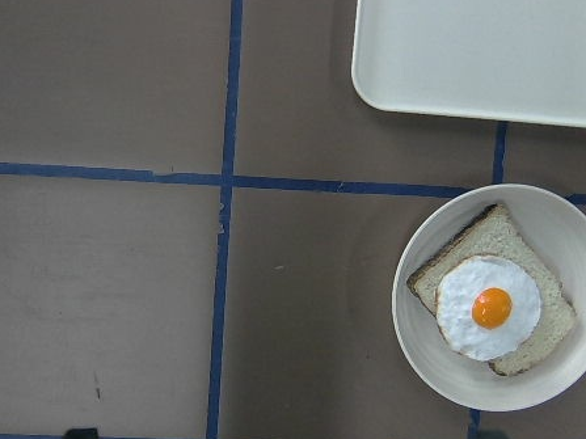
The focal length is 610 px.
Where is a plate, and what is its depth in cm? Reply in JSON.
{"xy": [557, 229], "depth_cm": 53.3}
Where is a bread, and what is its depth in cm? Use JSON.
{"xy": [489, 233], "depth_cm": 52.5}
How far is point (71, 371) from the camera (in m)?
0.54
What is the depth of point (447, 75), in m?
0.53
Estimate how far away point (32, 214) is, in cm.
52.4
